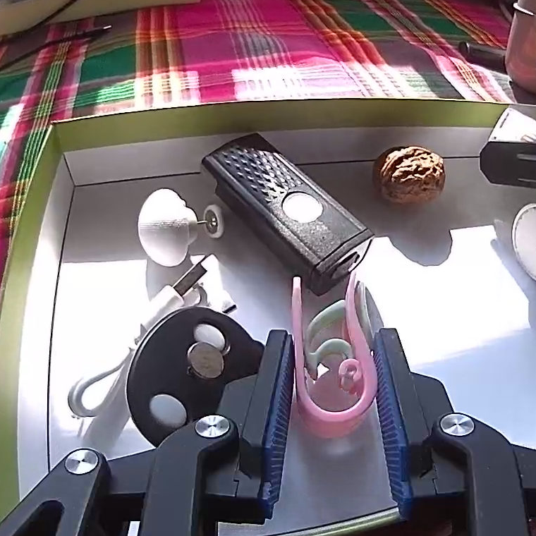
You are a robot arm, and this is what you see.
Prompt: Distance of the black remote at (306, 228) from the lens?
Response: Approx. 14.2 cm.

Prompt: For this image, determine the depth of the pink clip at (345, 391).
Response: Approx. 11.2 cm.

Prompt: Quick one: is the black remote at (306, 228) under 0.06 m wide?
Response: Yep.

